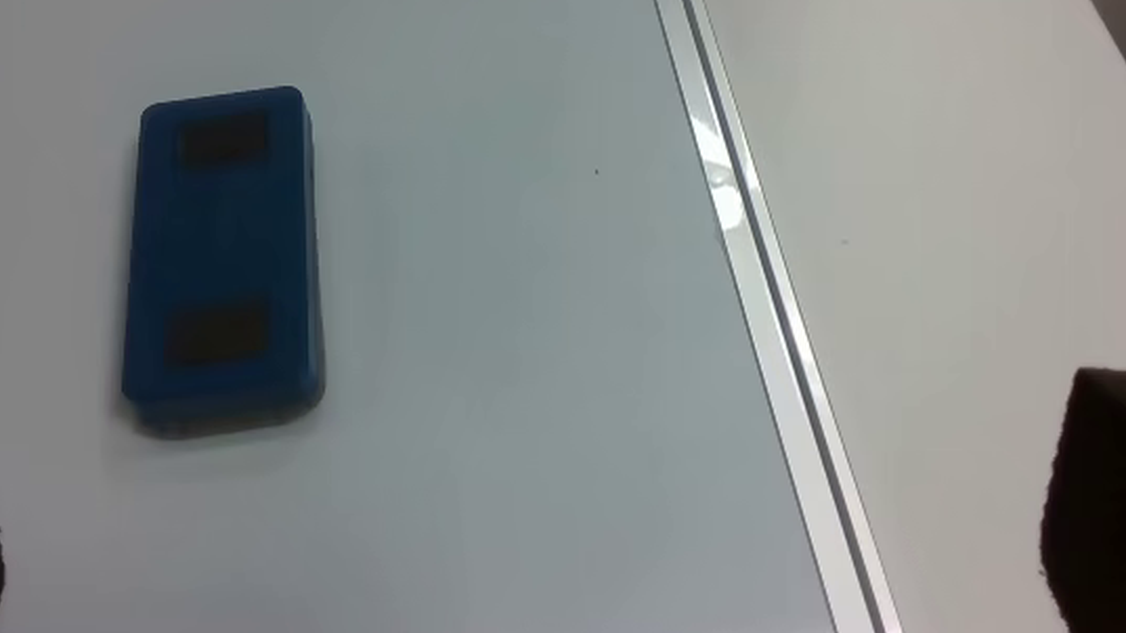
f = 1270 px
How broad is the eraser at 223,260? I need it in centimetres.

It measures about 5.5 cm.

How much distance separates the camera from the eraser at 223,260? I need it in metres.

Around 0.378 m.

